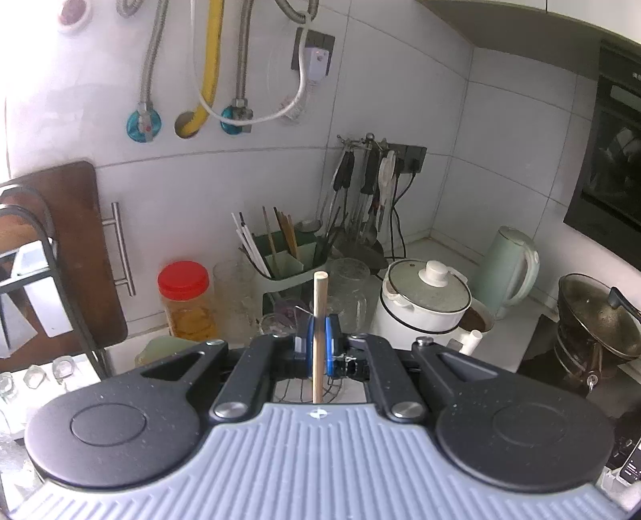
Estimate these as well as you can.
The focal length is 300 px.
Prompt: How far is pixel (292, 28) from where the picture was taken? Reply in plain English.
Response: Close to 43.6 cm.

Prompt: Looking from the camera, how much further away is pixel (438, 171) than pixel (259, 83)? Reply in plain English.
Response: Pixel (438, 171) sits 54.3 cm further back.

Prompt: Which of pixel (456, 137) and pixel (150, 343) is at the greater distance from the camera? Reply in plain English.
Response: Pixel (456, 137) is farther.

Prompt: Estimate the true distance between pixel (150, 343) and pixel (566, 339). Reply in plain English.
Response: roughly 92.9 cm

